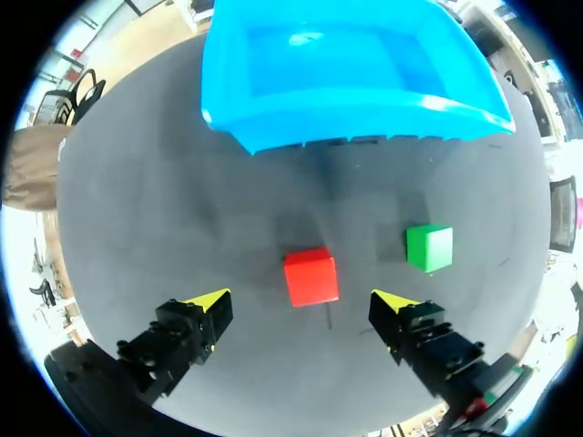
So how far away from us is the red cube at pixel (310, 278) in this picture? (Unit: centimetres)

11.4

So how far away from us is point (439, 287) in this picture? (Unit: centimetres)

14.4

So how far away from us is the green cube at pixel (428, 248) in this picture? (Unit: centimetres)

11.2

So how far away from us is point (147, 208) in this picture? (Unit: centimetres)

13.5

So how far away from us is point (374, 223) in this picture? (Unit: centimetres)

13.8

So how far away from us is point (374, 279) in this picture? (Unit: centimetres)

14.2

Tell me how far into the scene point (255, 247) sits, measured from the camera. (Unit: centimetres)

13.9

